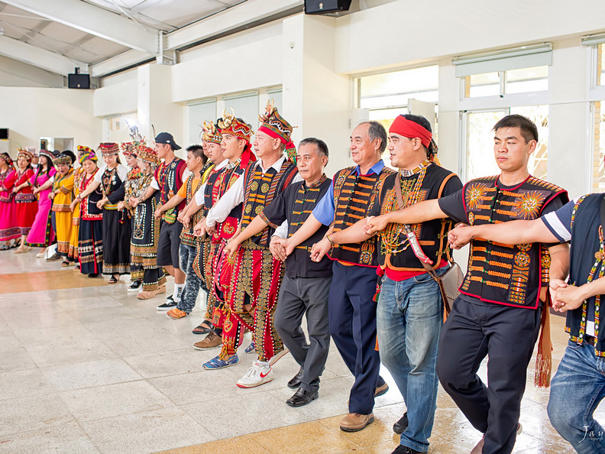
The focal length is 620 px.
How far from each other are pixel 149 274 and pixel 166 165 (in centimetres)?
128

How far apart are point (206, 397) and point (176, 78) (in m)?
9.88

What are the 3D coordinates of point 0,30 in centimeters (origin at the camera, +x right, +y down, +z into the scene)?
(-699, -453, 1429)

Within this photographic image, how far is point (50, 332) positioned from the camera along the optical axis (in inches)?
219

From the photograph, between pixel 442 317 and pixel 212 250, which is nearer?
pixel 442 317

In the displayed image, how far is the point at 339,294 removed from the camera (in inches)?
138

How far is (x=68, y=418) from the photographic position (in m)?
3.59

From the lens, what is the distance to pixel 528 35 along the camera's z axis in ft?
20.6

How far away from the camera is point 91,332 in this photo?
5554 millimetres

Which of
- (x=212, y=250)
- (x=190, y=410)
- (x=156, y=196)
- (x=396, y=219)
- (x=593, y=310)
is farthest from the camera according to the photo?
(x=156, y=196)

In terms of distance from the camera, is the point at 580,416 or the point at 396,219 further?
the point at 396,219

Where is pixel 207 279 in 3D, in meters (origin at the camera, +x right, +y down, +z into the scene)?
(-0.78, 0.43, 5.08)

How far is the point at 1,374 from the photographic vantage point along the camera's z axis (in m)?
4.36

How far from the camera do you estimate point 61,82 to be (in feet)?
61.4

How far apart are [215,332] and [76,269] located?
4671mm

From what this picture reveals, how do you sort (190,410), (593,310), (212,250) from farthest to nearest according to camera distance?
(212,250)
(190,410)
(593,310)

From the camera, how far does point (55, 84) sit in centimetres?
1861

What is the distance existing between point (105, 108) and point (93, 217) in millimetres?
9753

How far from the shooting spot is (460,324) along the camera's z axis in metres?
2.73

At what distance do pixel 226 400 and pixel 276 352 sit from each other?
0.52 metres

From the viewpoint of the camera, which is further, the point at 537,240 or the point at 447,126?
the point at 447,126

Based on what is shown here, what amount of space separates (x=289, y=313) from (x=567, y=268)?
1.84 metres

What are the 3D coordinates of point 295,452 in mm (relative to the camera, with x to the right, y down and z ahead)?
(-37, 1147, 3180)
